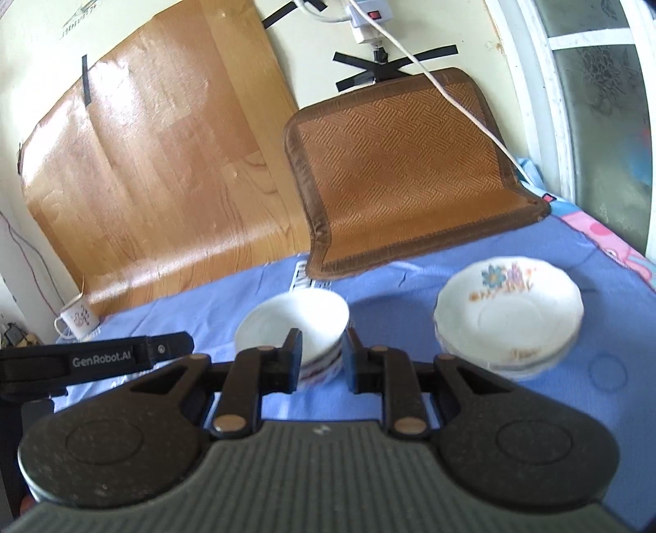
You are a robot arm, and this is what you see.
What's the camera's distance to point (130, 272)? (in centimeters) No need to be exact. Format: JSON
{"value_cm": 64}
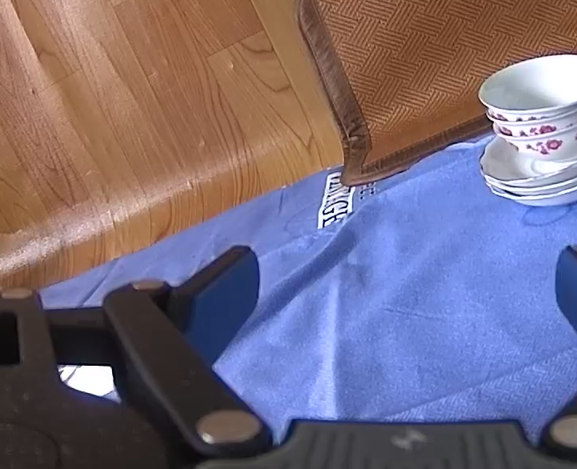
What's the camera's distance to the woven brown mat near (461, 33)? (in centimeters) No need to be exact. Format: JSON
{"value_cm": 67}
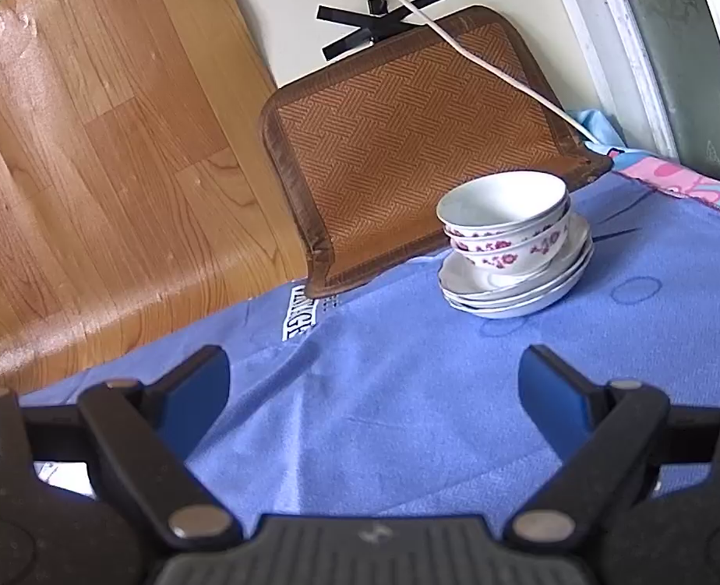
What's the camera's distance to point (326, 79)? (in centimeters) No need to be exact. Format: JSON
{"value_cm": 70}
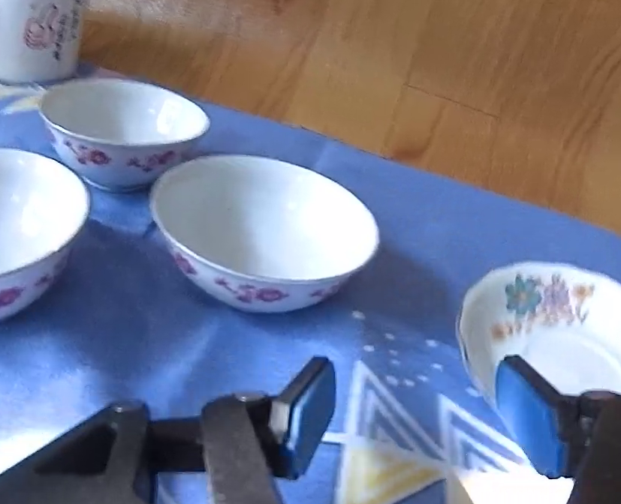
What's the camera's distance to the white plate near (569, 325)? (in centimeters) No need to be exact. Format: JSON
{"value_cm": 25}
